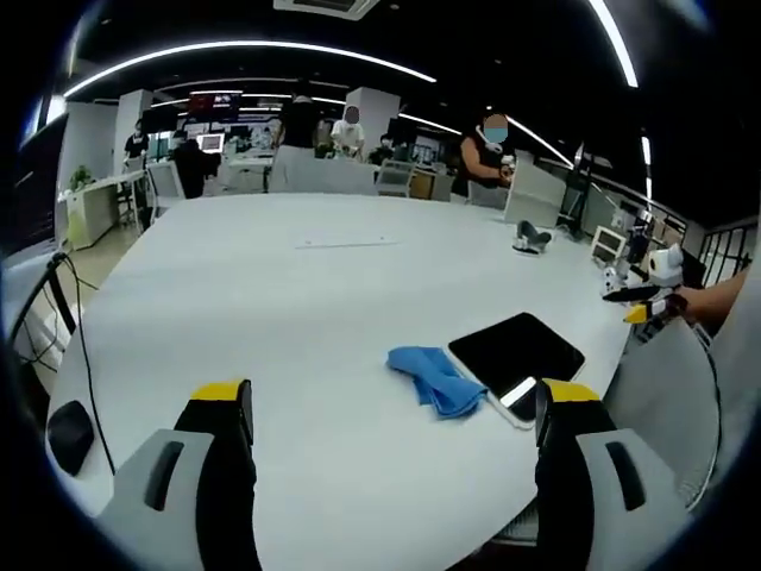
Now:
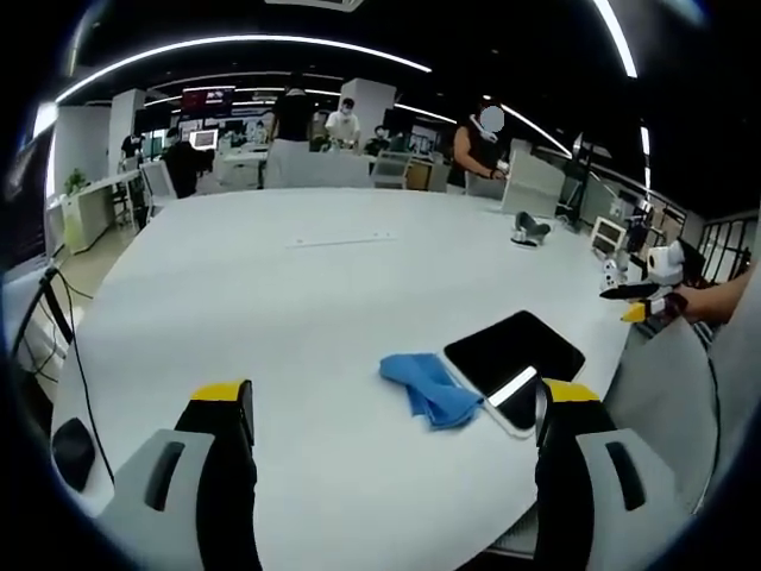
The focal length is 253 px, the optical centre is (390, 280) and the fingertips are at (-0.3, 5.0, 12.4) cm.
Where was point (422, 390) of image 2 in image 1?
[429, 380]
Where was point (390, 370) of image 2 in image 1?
[398, 361]
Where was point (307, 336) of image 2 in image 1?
[313, 330]
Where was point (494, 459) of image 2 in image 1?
[496, 452]
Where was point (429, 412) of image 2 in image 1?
[436, 401]
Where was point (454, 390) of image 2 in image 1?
[459, 381]
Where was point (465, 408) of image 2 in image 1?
[470, 397]
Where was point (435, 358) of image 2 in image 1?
[441, 352]
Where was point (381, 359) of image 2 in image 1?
[388, 351]
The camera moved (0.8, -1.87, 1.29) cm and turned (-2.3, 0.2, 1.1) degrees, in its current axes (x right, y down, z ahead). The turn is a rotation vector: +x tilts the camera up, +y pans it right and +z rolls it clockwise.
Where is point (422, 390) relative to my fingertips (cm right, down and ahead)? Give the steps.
Same point in image 1: (429, 380)
Lens distortion: too large to triangulate
Estimated depth ≈ 24.7 cm
Right of the camera ≈ 3.3 cm
Down from the camera ≈ 11.6 cm
From the fingertips = (right, down, depth) - fingertips = (3.3, 11.6, 24.7) - (-0.3, 5.0, 12.4) = (3.6, 6.6, 12.3) cm
Is that point where the fingertips would close? no
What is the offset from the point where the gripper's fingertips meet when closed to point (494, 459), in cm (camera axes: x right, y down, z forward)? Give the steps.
Same point in image 1: (496, 452)
Lens distortion: too large to triangulate
Estimated depth ≈ 19.5 cm
Right of the camera ≈ 10.6 cm
Down from the camera ≈ 18.5 cm
From the fingertips = (right, down, depth) - fingertips = (10.6, 18.5, 19.5) - (-0.3, 5.0, 12.4) = (10.9, 13.5, 7.1) cm
Is that point where the fingertips would close? no
